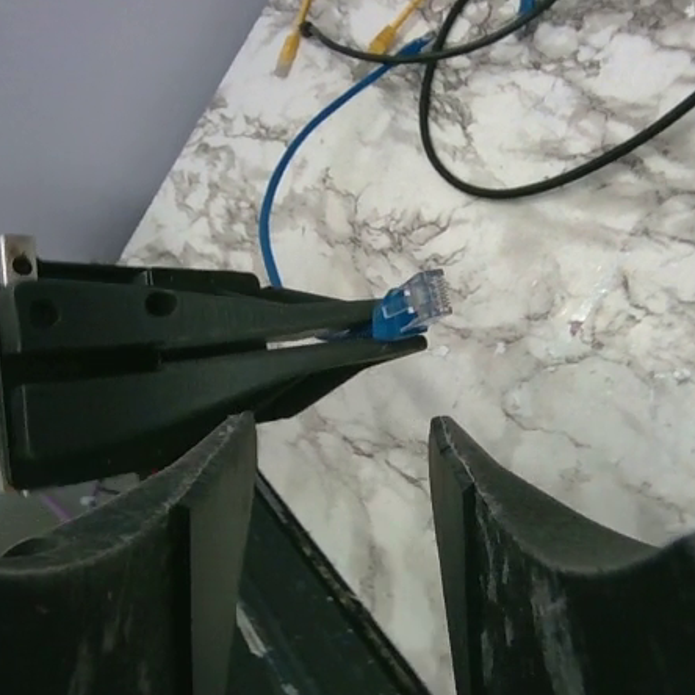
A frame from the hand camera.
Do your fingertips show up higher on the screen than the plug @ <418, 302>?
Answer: No
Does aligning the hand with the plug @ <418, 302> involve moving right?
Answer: Yes
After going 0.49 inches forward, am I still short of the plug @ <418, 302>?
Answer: Yes
